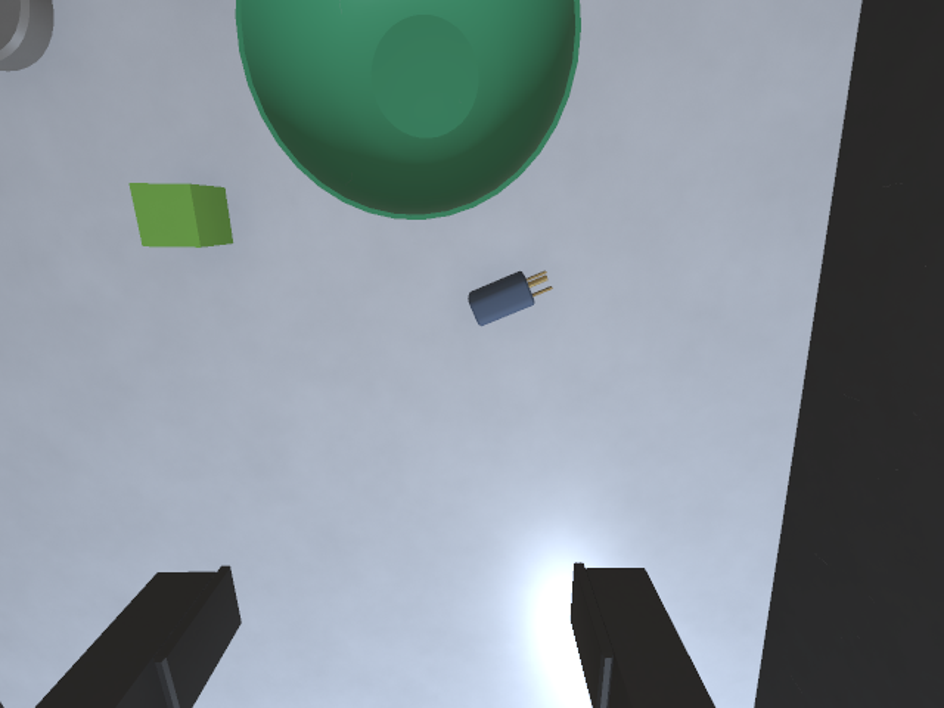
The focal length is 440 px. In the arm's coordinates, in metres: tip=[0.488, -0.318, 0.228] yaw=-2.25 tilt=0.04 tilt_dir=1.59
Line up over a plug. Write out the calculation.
Plug: pixel (505, 297)
Spot straight below the gripper: (466, 306)
Error right in the image ≈ 0.031 m
Error up in the image ≈ 0.013 m
Image right, in the arm's axes = (cos(yaw), sin(yaw)) = (cos(-2.25), sin(-2.25)) = (-0.628, -0.778)
Image up, in the arm's axes = (-sin(yaw), cos(yaw)) = (0.778, -0.628)
Move = error right × image right + error up × image up = 0.031 × (-0.628, -0.778) + 0.013 × (0.778, -0.628) = (-0.009, -0.032) m
Target = tip + move = (0.488, -0.318) + (-0.009, -0.032) = (0.479, -0.350) m
Length of the move = √((-0.009)² + (-0.032)²) = 0.033 m
Already lined up (within 0.02 m)? 0.033 ≥ 0.02, so no
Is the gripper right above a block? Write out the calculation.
Block: pixel (182, 214)
Spot straight below the gripper: (466, 306)
Error right in the image ≈ -0.195 m
Error up in the image ≈ 0.073 m
Image right, in the arm's axes = (cos(yaw), sin(yaw)) = (cos(-2.25), sin(-2.25)) = (-0.628, -0.778)
Image up, in the arm's axes = (-sin(yaw), cos(yaw)) = (0.778, -0.628)
Move = error right × image right + error up × image up = -0.195 × (-0.628, -0.778) + 0.073 × (0.778, -0.628) = (0.179, 0.106) m
Target = tip + move = (0.488, -0.318) + (0.179, 0.106) = (0.667, -0.212) m
Length of the move = √(0.179² + 0.106²) = 0.208 m
Lined up (within 0.02 m)? 0.208 ≥ 0.02, so no
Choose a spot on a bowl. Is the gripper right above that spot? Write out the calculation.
Bowl: pixel (410, 93)
Spot straight below the gripper: (466, 306)
Error right in the image ≈ -0.038 m
Error up in the image ≈ 0.153 m
Image right, in the arm's axes = (cos(yaw), sin(yaw)) = (cos(-2.25), sin(-2.25)) = (-0.628, -0.778)
Image up, in the arm's axes = (-sin(yaw), cos(yaw)) = (0.778, -0.628)
Move = error right × image right + error up × image up = -0.038 × (-0.628, -0.778) + 0.153 × (0.778, -0.628) = (0.143, -0.067) m
Target = tip + move = (0.488, -0.318) + (0.143, -0.067) = (0.631, -0.385) m
Length of the move = √(0.143² + (-0.067)²) = 0.158 m
Lined up (within 0.02 m)? 0.158 ≥ 0.02, so no
